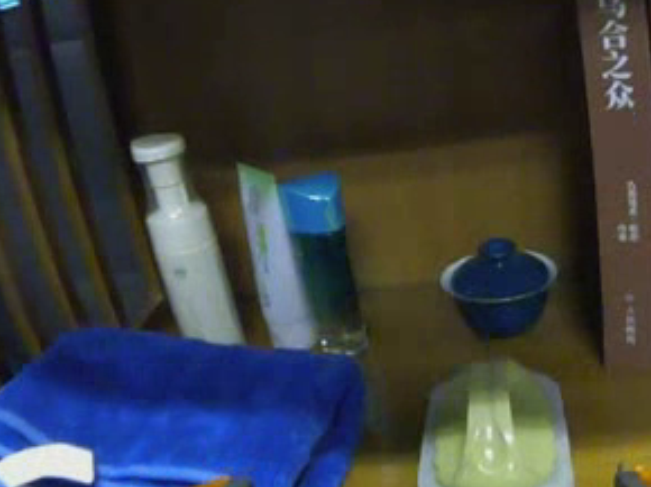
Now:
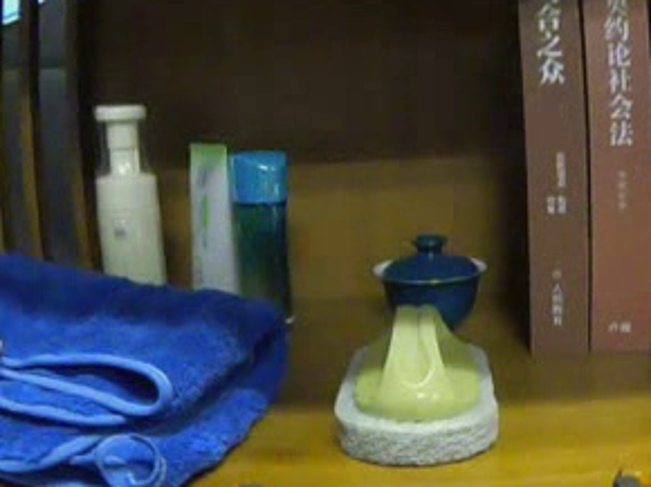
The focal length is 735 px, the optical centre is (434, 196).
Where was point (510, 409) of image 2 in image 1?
[584, 458]
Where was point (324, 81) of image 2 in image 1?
[371, 69]
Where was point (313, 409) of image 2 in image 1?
[394, 461]
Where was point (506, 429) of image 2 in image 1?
[580, 485]
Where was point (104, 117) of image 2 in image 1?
[142, 156]
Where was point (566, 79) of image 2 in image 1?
[636, 102]
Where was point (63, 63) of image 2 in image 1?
[91, 76]
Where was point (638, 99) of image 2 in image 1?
out of view
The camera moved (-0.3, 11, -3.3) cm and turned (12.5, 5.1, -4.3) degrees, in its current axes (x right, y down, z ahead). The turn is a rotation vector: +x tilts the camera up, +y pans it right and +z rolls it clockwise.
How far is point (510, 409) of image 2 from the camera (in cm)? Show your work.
In image 1: (584, 458)
Lens distortion: too large to triangulate
Depth by eye: about 34.9 cm
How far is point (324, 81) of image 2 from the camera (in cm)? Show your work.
In image 1: (371, 69)
Lens distortion: too large to triangulate
Depth by eye: about 57.6 cm
